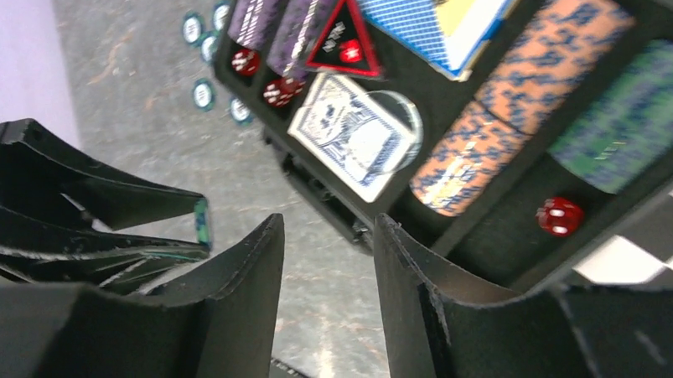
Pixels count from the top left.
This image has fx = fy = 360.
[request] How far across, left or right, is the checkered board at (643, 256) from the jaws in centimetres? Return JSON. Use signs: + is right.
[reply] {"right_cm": 20.2}
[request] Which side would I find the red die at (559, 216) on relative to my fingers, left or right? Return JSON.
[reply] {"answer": "right"}
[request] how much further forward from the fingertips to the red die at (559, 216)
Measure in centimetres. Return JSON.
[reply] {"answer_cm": 3.6}
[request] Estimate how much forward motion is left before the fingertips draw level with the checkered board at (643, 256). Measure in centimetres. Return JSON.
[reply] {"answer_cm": 2.6}
